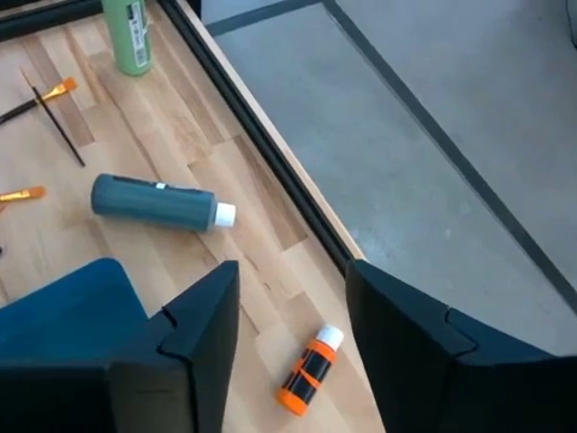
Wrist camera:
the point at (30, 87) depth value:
504 millimeters
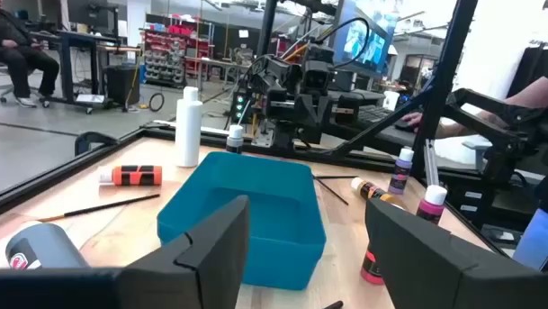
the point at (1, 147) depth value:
2453 millimeters
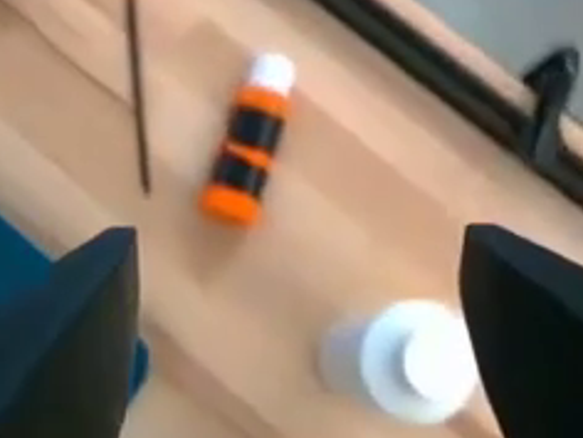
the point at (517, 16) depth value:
1471 millimeters
